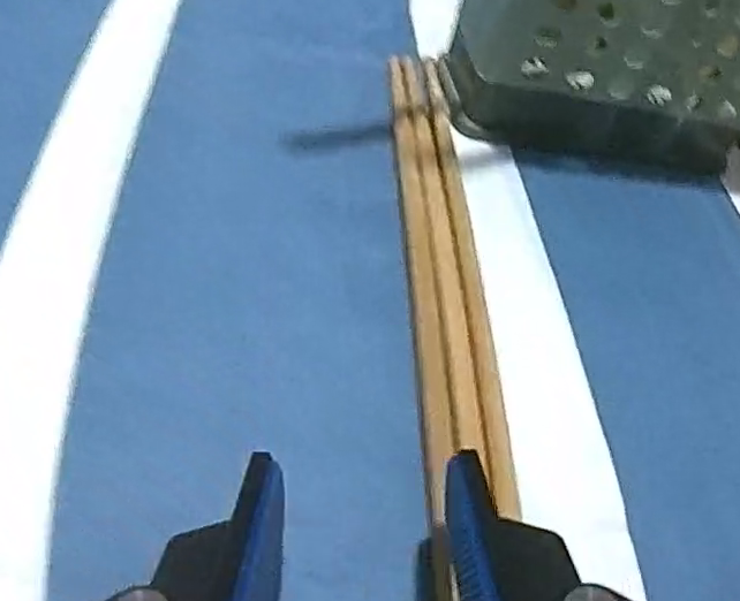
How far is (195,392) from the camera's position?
161mm

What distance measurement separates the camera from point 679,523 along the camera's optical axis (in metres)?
0.16

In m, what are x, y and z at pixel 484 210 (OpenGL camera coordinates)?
(0.037, 0.030, -0.228)

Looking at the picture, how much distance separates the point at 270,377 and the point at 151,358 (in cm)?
2.9

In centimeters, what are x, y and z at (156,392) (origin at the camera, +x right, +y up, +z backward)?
(-5.0, -2.1, -15.9)

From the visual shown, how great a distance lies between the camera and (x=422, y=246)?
205 millimetres

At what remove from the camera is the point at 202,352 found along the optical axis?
0.554ft

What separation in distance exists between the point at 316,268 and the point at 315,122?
69 mm

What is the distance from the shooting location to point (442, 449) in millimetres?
161

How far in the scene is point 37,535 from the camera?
5.09 inches

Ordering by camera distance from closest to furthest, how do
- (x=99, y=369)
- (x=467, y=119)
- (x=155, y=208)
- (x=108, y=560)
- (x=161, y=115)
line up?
1. (x=108, y=560)
2. (x=99, y=369)
3. (x=155, y=208)
4. (x=161, y=115)
5. (x=467, y=119)

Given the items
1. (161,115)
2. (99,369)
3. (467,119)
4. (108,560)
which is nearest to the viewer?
(108,560)

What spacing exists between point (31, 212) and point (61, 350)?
2.02 inches

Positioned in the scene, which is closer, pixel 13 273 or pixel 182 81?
pixel 13 273

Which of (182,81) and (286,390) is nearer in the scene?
(286,390)

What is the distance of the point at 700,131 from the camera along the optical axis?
264 millimetres

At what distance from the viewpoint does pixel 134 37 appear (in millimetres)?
255

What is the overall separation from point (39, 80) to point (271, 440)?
163 millimetres

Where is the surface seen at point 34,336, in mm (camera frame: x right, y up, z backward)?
(-83, -9, -161)

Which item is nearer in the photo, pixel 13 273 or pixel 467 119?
pixel 13 273

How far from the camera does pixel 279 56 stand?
10.41 inches

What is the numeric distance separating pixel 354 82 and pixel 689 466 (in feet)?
0.60
